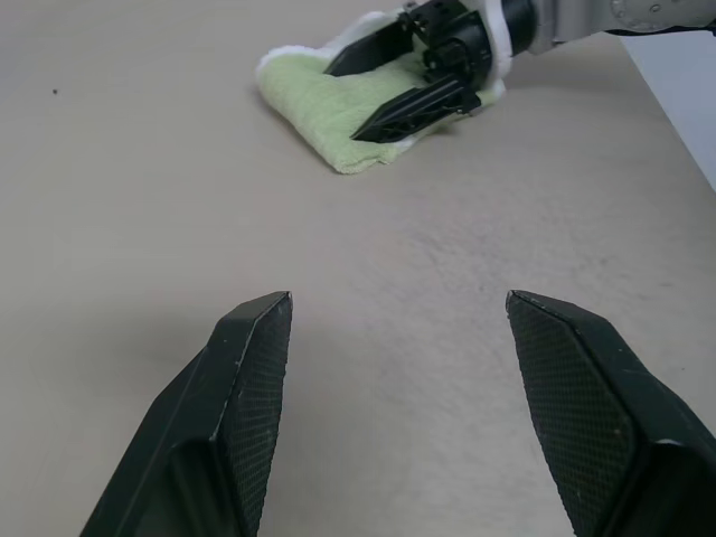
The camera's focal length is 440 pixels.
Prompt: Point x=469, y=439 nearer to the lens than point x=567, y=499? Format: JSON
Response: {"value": false}

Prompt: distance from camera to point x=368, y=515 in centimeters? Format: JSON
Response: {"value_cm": 15.4}

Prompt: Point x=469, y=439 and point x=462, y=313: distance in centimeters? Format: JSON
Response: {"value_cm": 6.0}

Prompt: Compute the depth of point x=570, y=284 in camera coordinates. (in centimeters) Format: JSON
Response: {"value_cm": 22.3}

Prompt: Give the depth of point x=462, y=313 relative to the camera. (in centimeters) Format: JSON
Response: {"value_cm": 21.1}

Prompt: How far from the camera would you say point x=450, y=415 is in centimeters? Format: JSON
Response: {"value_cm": 17.9}

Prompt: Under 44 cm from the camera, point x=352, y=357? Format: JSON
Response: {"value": true}

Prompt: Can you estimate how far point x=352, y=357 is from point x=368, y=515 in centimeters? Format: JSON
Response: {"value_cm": 6.3}

